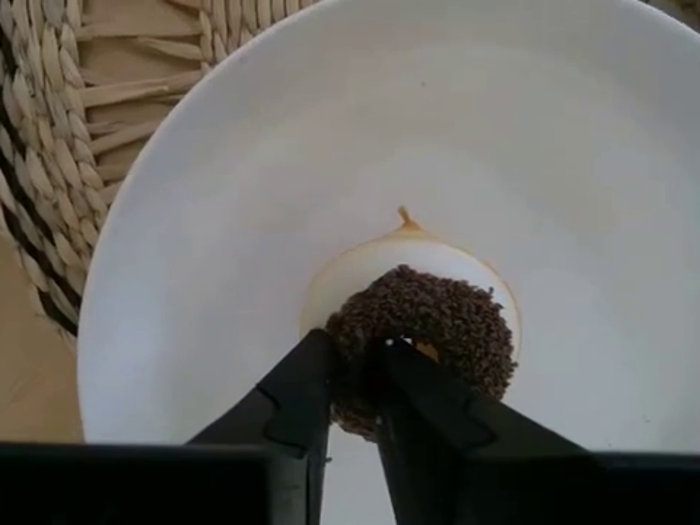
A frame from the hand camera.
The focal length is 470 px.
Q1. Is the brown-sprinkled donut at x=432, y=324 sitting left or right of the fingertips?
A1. Right

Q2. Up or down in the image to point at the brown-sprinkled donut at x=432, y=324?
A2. Up

